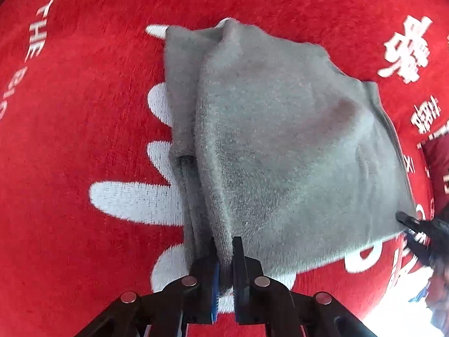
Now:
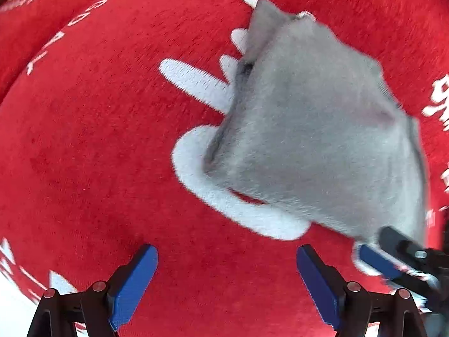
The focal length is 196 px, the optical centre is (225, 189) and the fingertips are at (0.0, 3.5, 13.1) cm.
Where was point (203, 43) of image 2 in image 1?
[122, 138]
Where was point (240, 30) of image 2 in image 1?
[156, 89]
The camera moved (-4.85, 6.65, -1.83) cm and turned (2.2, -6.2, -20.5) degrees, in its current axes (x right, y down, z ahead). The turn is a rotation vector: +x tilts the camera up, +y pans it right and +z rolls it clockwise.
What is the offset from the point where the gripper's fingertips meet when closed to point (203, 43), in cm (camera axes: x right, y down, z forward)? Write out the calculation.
In image 1: (122, 138)
Lens distortion: too large to triangulate
Depth ≈ 15.6 cm
Right of the camera ≈ -2.2 cm
Down from the camera ≈ -14.7 cm
From the fingertips = (right, down, depth) - fingertips = (-2.2, -14.7, 15.6) - (0.0, 3.5, 13.1) = (-2.2, -18.2, 2.5) cm
Between the fingers? no
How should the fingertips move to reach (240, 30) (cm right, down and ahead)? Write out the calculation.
In image 1: (156, 89)
Lens distortion: too large to triangulate
Depth ≈ 16.8 cm
Right of the camera ≈ 1.7 cm
Down from the camera ≈ -18.1 cm
From the fingertips = (right, down, depth) - fingertips = (1.7, -18.1, 16.8) - (0.0, 3.5, 13.1) = (1.7, -21.6, 3.7) cm
Between the fingers? no
